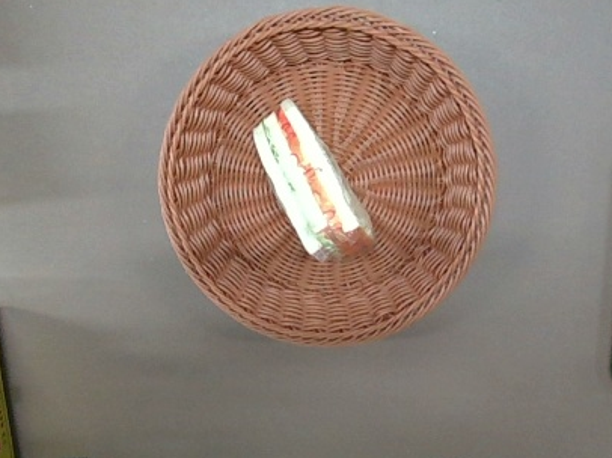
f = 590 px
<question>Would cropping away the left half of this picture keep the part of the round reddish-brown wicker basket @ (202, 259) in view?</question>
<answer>no</answer>
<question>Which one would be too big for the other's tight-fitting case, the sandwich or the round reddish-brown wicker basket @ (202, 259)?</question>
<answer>the round reddish-brown wicker basket</answer>
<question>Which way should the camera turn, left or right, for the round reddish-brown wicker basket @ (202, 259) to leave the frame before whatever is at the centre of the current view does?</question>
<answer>right</answer>
